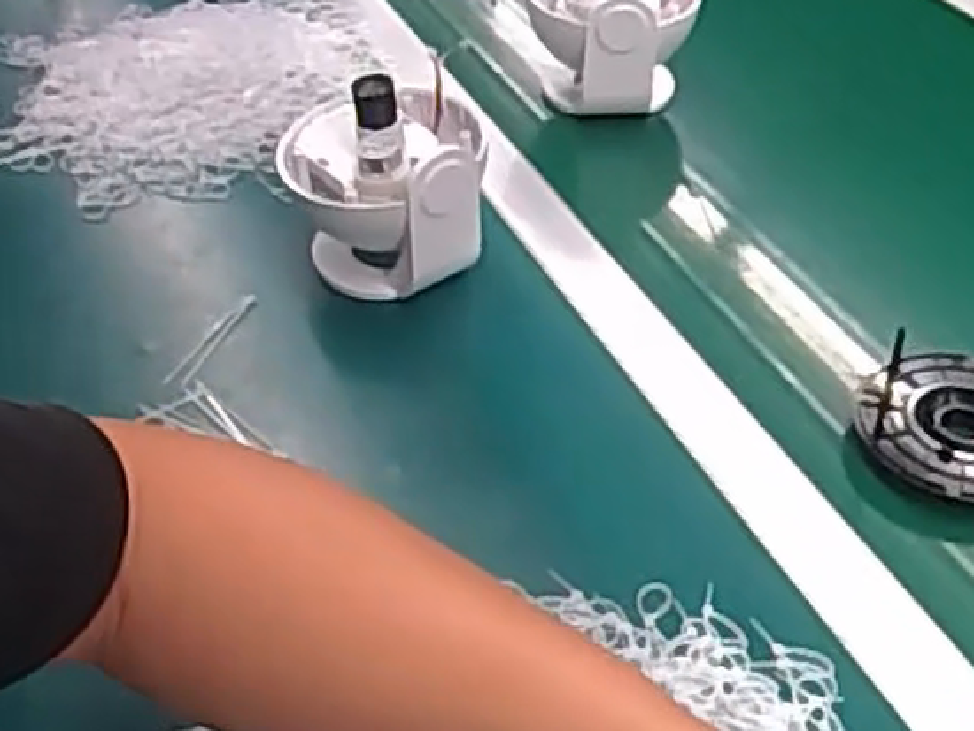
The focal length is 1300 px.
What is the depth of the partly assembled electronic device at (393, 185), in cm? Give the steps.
Edges: (380, 72), (380, 303)
True size ≈ 13.2 cm
Size in the image = 303 - 72 = 231 px
Depth = focal length * true size / size in the image = 1300 * 13.2 / 231 = 74.3 cm
